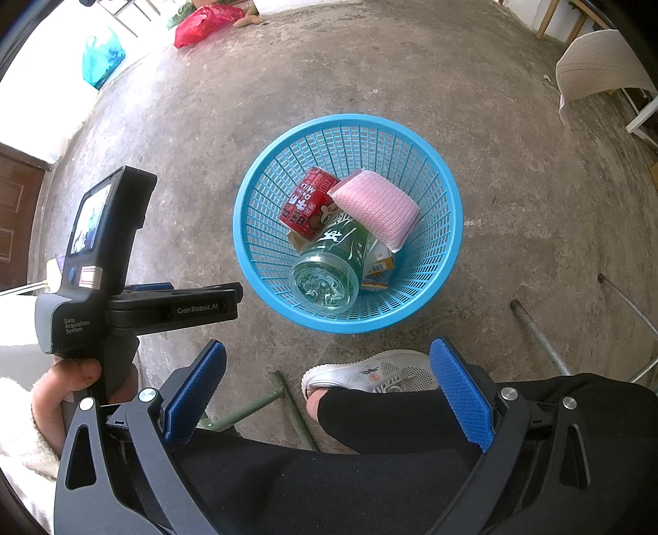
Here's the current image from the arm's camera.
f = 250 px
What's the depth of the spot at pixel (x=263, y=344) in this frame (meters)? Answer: Roughly 0.47 m.
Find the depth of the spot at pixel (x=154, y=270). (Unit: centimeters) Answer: Looks like 55 cm.
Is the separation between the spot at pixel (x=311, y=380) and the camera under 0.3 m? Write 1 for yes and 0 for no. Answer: 0
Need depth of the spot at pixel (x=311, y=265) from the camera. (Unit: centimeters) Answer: The spot at pixel (x=311, y=265) sits about 24 cm away.
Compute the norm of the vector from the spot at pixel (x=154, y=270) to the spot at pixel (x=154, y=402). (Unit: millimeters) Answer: Roughly 613 mm in a straight line.
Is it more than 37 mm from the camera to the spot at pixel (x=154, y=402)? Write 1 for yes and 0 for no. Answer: 1
